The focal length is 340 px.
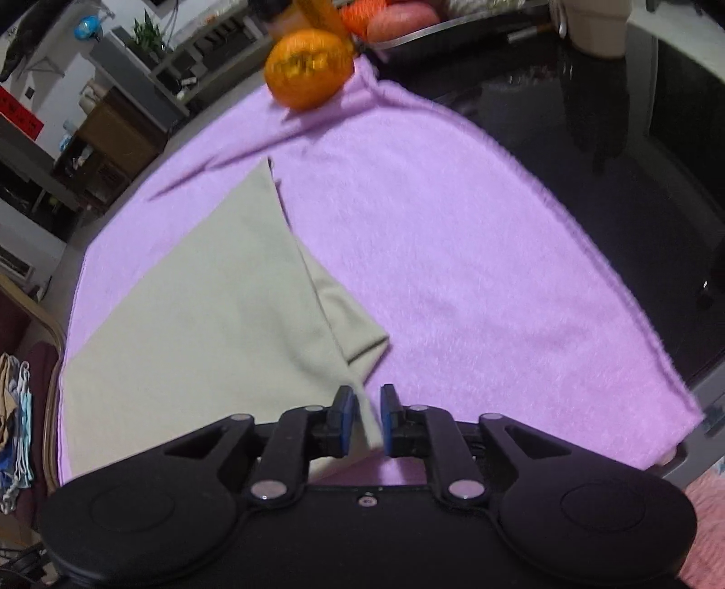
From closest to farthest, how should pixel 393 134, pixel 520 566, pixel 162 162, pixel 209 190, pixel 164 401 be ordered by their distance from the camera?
pixel 520 566, pixel 164 401, pixel 393 134, pixel 209 190, pixel 162 162

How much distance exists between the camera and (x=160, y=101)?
64.42 inches

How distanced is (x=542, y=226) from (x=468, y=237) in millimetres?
46

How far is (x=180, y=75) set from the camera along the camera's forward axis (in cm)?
159.9

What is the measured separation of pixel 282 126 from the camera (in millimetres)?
327

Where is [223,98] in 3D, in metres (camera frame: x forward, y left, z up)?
(1.720, 0.940, 1.395)

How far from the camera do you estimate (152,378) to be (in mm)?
236

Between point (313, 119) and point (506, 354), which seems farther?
point (313, 119)

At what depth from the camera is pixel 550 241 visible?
0.566 feet

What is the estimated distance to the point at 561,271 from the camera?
0.537ft

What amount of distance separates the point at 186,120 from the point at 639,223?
258.1cm

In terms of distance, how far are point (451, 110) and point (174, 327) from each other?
30.0 centimetres

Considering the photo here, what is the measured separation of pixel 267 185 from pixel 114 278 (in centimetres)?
31.7

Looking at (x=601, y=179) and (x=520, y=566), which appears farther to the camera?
(x=601, y=179)

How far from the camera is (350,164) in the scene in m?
0.268

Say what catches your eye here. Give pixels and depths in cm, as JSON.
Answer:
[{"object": "purple blanket", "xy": [453, 272], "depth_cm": 19.1}, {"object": "bare black tabletop", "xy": [635, 190], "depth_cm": 16.2}, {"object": "orange", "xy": [308, 68], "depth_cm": 25.2}]

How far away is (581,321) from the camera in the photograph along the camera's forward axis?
15.0 cm

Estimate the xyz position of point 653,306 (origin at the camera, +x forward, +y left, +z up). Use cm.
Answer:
(13.4, -15.1, 0.5)
